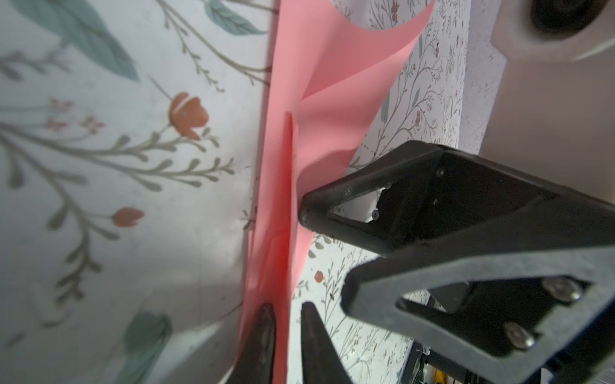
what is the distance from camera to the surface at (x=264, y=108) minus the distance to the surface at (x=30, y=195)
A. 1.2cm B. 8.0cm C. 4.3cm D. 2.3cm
C.
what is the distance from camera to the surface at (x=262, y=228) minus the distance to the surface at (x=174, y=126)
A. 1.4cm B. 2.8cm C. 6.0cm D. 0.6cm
B.
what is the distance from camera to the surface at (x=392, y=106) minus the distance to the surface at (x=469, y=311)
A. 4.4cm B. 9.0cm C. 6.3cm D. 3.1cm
B.
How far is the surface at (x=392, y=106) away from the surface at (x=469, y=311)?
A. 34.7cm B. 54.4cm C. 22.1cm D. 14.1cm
D.
